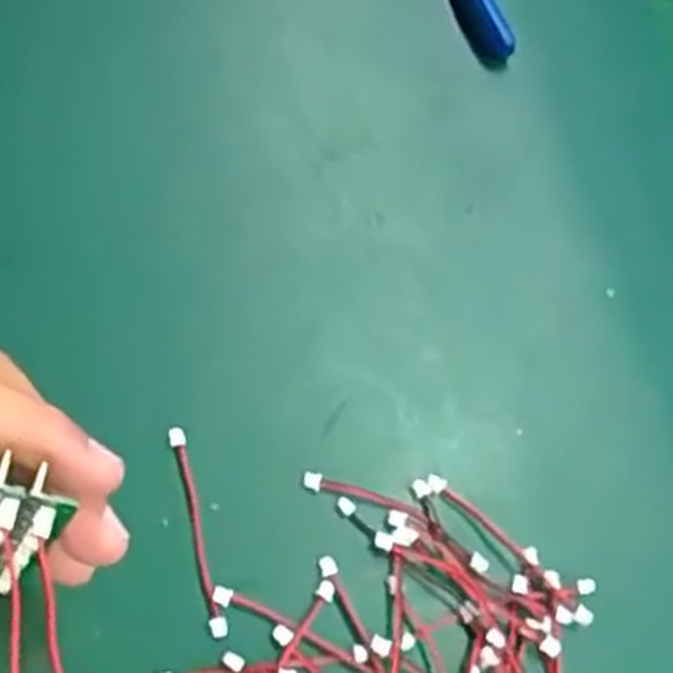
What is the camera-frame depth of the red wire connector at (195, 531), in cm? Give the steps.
Edge pixels: (170, 427), (224, 636)
Physical span parallel to the image plane ≈ 5.9 cm
Apparent span = √((224 − 170)² + (636 − 427)²) = 216 px
Focal length ≈ 1110 px
Depth = focal length × physical span / apparent span = 1110 × 5.9 / 216 = 30.3 cm
